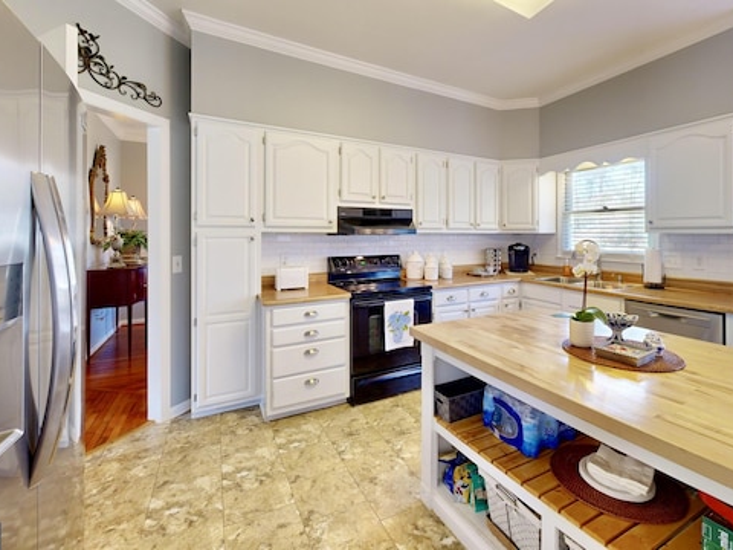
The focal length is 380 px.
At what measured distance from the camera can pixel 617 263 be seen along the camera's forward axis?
11.5 ft

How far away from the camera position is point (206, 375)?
2898 mm

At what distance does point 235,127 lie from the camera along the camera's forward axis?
2.94 metres

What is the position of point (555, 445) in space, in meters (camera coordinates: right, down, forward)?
(0.74, 0.66, 1.41)

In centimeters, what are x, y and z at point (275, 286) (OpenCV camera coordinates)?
(-72, 9, 326)

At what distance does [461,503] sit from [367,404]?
1458mm

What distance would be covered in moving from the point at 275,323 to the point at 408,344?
1100 mm

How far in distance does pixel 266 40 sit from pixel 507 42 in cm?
189

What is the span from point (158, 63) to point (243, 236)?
1282 mm

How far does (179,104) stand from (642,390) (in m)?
3.28

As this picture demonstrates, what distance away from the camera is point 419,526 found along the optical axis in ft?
5.67

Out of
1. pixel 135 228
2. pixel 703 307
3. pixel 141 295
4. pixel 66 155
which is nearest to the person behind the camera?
pixel 66 155

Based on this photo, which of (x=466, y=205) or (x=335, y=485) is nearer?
(x=335, y=485)

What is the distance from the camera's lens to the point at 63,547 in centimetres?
115

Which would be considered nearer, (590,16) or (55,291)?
(55,291)

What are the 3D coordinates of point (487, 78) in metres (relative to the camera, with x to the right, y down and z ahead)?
(1.20, -1.91, 3.61)

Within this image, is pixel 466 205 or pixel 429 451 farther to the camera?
pixel 466 205

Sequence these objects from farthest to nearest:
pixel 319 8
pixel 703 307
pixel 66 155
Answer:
pixel 319 8
pixel 703 307
pixel 66 155

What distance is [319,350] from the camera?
2.94 metres

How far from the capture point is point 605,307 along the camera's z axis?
9.52ft

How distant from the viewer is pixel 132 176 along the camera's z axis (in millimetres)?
5701

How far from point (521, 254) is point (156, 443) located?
3.74 metres

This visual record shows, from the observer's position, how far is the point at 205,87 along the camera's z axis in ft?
9.42
